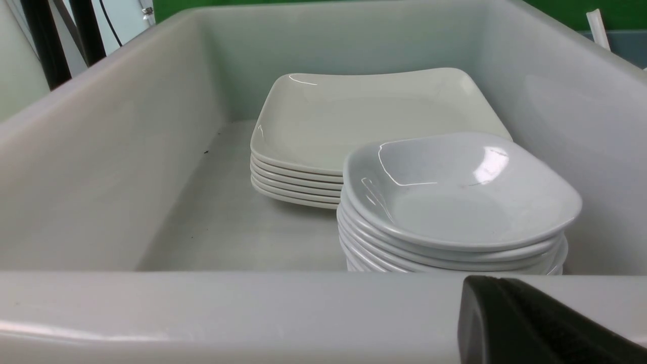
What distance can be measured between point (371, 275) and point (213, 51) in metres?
0.495

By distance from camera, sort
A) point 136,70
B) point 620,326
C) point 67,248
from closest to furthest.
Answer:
point 620,326, point 67,248, point 136,70

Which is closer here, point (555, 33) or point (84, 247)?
point (84, 247)

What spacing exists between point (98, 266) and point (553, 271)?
0.291m

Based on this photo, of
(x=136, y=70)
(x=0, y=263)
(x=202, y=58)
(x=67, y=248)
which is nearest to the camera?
(x=0, y=263)

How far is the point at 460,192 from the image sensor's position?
0.991 feet

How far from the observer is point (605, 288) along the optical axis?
0.449 feet

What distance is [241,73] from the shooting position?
1.933 ft

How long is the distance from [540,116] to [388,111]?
6.60 inches

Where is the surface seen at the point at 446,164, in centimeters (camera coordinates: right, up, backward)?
(8.2, 1.6, -31.3)

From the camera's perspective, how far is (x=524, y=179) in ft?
0.949

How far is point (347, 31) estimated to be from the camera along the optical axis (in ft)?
1.827

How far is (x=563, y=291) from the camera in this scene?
136 millimetres

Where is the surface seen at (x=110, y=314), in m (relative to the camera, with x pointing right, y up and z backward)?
(-0.063, -0.037, -0.134)

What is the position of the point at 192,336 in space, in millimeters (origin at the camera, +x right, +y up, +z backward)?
(-37, -42, -128)

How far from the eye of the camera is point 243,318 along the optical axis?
0.133 meters

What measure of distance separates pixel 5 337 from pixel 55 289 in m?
0.018

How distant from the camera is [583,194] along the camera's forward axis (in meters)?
0.333

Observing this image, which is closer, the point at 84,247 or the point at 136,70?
the point at 84,247

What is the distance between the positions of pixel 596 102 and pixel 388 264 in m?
0.206

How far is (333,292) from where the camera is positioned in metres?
0.141

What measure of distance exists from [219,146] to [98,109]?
0.720 feet

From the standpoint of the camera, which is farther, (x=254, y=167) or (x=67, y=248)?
(x=254, y=167)
